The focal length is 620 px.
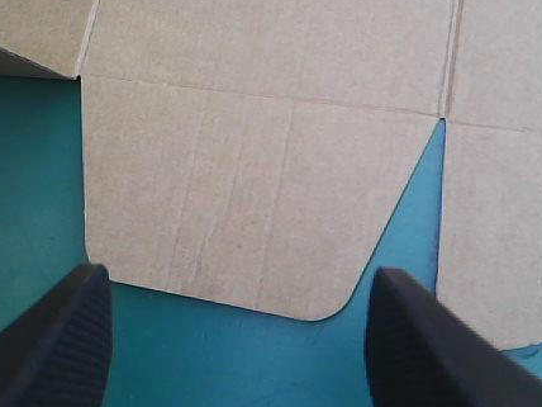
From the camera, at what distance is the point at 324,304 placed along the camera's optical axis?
277 mm

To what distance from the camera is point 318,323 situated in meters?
0.278

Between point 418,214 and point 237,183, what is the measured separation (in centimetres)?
8.2

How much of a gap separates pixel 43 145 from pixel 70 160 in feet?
0.061

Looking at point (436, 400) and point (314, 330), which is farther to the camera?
point (314, 330)

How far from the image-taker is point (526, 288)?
0.263 metres

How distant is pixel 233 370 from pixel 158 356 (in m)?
0.035

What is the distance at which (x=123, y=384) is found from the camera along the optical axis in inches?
11.42

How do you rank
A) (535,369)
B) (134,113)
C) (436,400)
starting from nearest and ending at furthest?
(436,400) → (535,369) → (134,113)

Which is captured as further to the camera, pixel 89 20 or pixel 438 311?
pixel 89 20

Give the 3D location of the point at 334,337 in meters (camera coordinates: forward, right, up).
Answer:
(0.276, 0.027, -0.057)

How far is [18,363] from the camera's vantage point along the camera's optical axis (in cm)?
8.3

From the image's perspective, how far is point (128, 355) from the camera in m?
0.292

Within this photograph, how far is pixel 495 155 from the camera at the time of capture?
276 millimetres

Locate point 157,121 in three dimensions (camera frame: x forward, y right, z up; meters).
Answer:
(0.308, -0.057, 0.041)

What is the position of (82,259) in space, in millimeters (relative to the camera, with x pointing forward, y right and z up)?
(304, -92, -27)

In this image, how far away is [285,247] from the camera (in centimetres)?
28.5

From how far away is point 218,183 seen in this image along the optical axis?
29.6 centimetres

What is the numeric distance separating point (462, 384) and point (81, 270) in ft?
0.218

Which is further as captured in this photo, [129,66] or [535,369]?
[129,66]

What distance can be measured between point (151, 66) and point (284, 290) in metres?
0.132

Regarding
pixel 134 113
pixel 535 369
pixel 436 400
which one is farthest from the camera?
pixel 134 113

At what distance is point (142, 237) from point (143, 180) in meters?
0.028
